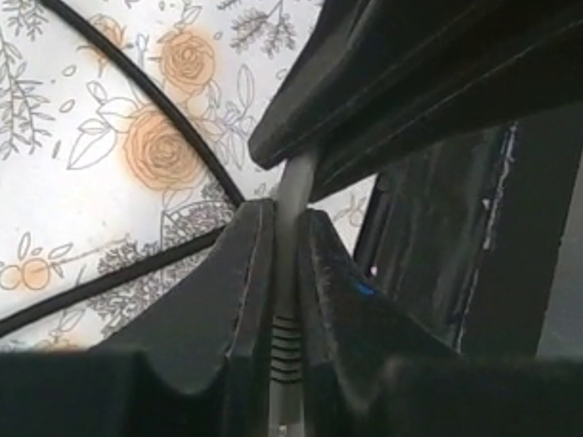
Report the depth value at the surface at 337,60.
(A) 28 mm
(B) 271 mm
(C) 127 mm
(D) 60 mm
C

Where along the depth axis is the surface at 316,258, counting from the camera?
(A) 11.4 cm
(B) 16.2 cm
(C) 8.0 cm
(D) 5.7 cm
A

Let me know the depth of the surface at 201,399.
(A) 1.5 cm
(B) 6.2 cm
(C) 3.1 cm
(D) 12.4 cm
B

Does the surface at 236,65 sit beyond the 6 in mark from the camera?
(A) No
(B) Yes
B

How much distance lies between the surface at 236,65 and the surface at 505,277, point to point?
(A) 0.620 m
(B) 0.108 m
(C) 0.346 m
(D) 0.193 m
D

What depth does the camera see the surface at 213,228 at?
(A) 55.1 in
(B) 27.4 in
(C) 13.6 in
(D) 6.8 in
C

